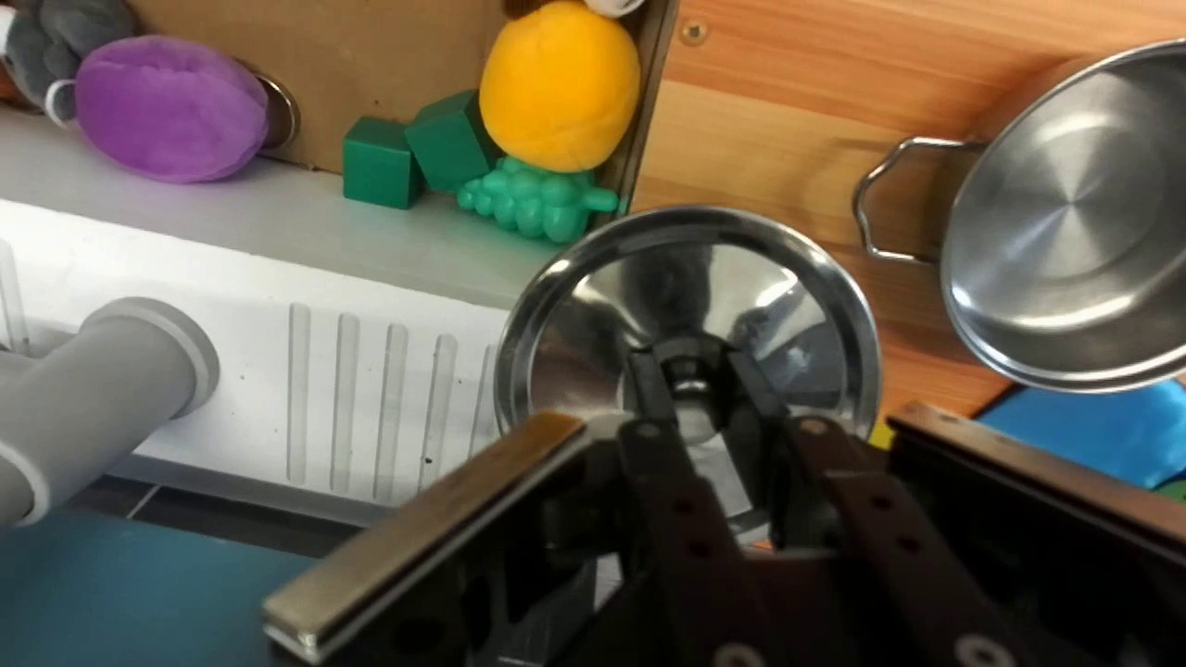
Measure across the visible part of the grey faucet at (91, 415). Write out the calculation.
Real size ≈ 4.3 cm
Opposite edges: (47, 352), (122, 458)
Size in pixels = sqrt((122 - 47)^2 + (458 - 352)^2) = 130 px
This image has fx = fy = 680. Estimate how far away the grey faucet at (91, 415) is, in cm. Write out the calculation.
Depth = focal length * real size / size in pixels = 680 * 4.3 / 130 = 22.5 cm
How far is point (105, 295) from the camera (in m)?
0.26
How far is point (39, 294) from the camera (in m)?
0.26
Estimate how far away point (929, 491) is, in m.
0.12
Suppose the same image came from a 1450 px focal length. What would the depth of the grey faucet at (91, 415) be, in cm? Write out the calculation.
Depth = focal length * real size / size in pixels = 1450 * 4.3 / 130 = 48.0 cm
